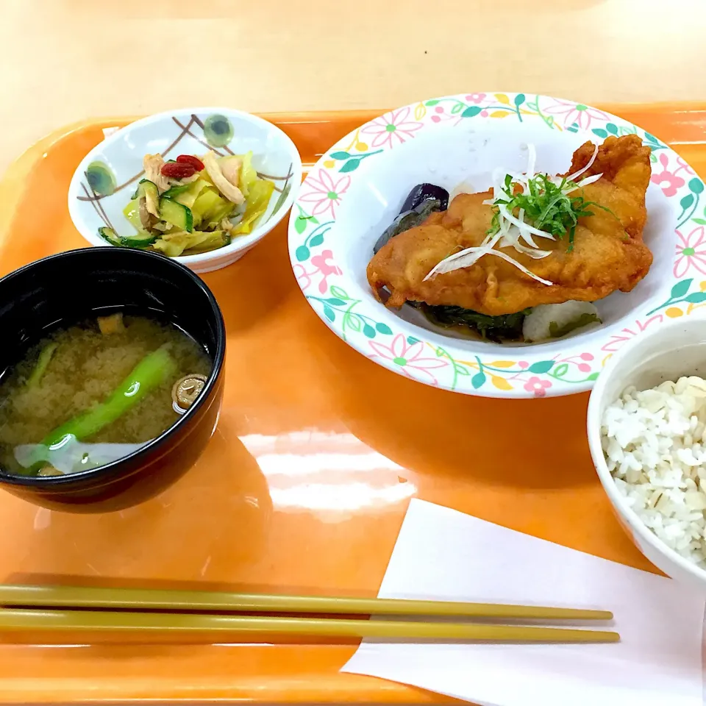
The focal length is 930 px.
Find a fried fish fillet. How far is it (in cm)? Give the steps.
Position in the image: (499, 278)
Edges: (373, 291), (645, 212)
Size in pixels = √((645 − 373)² + (291 − 212)²) = 283 px
True size ≈ 13.4 cm
Distance from the camera = focal length × true size ÷ size in pixels = 930 × 13.4 ÷ 283 = 44.0 cm
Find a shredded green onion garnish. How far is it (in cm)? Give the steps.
Position in the image: (529, 216)
Edges: (424, 279), (602, 175)
Size in pixels = √((602 − 424)² + (279 − 175)²) = 206 px
True size ≈ 9.7 cm
Distance from the camera = focal length × true size ÷ size in pixels = 930 × 9.7 ÷ 206 = 43.8 cm
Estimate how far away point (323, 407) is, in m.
0.432
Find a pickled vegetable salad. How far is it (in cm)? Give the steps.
Position in the image: (194, 203)
Edges: (98, 231), (272, 182)
Size in pixels = √((272 − 98)² + (231 − 182)²) = 181 px
True size ≈ 9.6 cm
Distance from the camera = focal length × true size ÷ size in pixels = 930 × 9.6 ÷ 181 = 49.3 cm
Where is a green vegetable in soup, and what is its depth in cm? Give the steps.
Position in the image: (118, 398)
Edges: (46, 446), (173, 359)
Size in pixels = √((173 − 46)² + (446 − 359)²) = 154 px
True size ≈ 6.6 cm
Distance from the camera = focal length × true size ÷ size in pixels = 930 × 6.6 ÷ 154 = 39.9 cm
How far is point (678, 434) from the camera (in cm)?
36.5
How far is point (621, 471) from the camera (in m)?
0.362
